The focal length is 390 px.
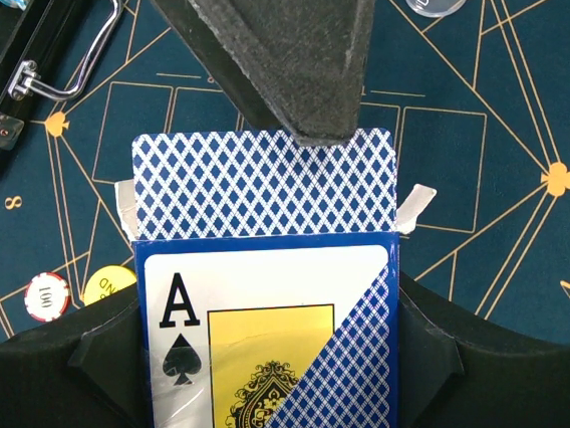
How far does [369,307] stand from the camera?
0.318 feet

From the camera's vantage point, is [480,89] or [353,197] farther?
[480,89]

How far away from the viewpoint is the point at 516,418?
0.053 meters

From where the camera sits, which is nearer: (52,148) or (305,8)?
(305,8)

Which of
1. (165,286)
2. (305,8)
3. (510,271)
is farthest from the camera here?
(510,271)

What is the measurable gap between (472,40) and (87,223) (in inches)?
13.52

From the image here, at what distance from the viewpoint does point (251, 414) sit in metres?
0.096

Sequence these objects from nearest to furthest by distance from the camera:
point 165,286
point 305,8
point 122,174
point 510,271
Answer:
point 305,8 < point 165,286 < point 510,271 < point 122,174

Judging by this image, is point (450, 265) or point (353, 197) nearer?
point (353, 197)

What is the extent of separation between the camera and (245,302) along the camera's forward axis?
3.72 inches

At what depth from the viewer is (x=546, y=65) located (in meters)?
0.280

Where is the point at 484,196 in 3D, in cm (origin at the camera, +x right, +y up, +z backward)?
(14.4, 1.3, -27.9)

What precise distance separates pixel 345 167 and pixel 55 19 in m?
0.352

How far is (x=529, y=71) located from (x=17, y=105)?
41.2 cm

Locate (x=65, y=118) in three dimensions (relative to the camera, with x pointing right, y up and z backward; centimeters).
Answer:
(-19.5, 8.5, -35.4)

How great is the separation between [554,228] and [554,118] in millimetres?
80

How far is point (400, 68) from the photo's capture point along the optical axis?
0.301m

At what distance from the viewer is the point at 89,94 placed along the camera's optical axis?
13.85 inches

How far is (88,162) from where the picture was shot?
13.57 inches

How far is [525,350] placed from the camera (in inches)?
2.38

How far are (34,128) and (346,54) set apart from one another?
0.375m

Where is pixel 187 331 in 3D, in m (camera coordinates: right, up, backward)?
(-0.023, -0.028, -0.094)

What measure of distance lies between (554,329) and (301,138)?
0.275m
